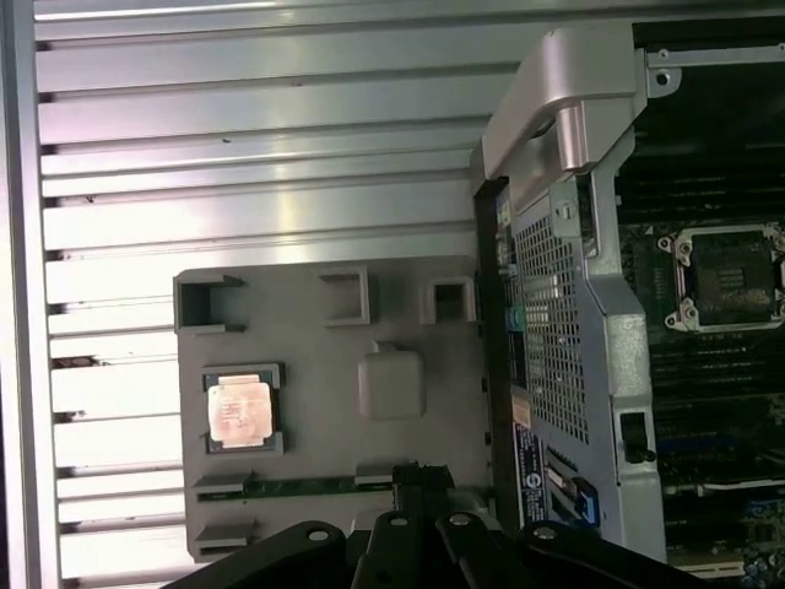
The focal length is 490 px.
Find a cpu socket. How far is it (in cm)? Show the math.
Location: (729, 266)
Edges: (720, 227), (726, 330)
Span in pixels = sqrt((726 - 720)^2 + (330 - 227)^2) = 103 px
Real span ≈ 7.4 cm
Depth = focal length * real span / span in pixels = 490 * 7.4 / 103 = 35.2 cm
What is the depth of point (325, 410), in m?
0.349
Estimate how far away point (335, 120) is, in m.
0.364
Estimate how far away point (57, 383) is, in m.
0.352
